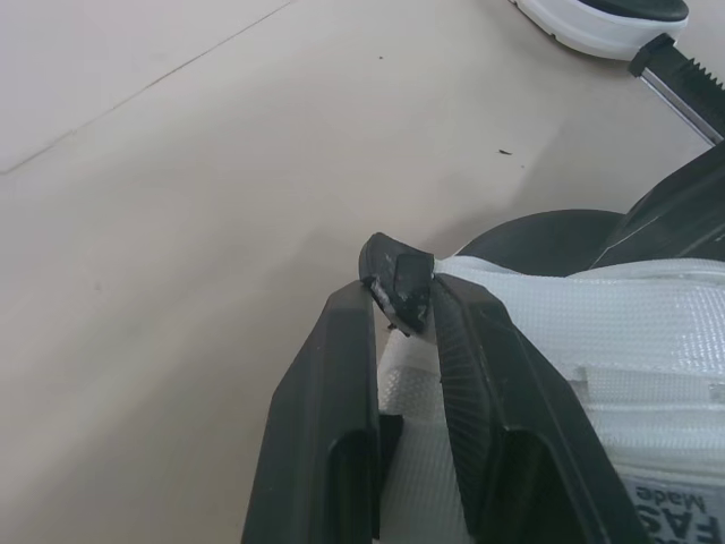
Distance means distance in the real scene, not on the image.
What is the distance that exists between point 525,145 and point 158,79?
0.581 feet

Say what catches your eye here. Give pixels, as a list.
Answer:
- strap [513,311]

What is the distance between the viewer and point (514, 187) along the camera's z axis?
20.0 centimetres

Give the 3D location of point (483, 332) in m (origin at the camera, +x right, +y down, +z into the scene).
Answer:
(0.019, 0.010, 0.070)

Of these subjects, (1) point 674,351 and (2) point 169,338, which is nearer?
(1) point 674,351

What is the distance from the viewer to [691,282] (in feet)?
0.325

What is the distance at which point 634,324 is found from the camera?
9.3cm

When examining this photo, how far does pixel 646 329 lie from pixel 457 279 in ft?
0.134

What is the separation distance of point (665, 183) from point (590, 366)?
6.0 cm

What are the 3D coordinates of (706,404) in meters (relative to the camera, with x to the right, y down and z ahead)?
(0.065, 0.026, 0.084)

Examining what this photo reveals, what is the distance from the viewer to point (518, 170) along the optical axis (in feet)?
0.679

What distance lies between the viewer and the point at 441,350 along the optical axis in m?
0.080

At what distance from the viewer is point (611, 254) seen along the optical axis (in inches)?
4.76

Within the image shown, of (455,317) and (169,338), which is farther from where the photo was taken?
(169,338)

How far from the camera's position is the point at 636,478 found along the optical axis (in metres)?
0.078

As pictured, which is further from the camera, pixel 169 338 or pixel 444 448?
pixel 169 338

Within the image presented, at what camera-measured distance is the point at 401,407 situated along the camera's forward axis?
89 mm
